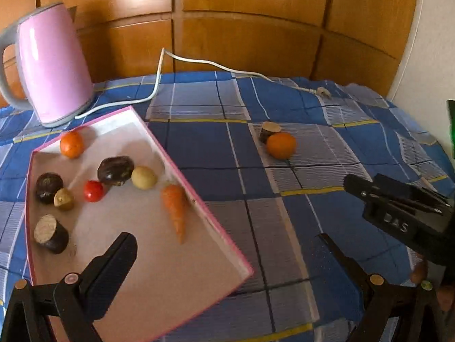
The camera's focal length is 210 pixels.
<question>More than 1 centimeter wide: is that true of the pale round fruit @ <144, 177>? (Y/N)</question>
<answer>Y</answer>
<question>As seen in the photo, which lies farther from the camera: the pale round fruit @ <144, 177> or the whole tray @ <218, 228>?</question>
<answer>pale round fruit</answer>
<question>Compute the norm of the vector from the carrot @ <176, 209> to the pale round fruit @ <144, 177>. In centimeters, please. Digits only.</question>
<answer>5.2</answer>
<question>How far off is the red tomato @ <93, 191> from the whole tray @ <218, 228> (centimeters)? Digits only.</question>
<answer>14.3</answer>
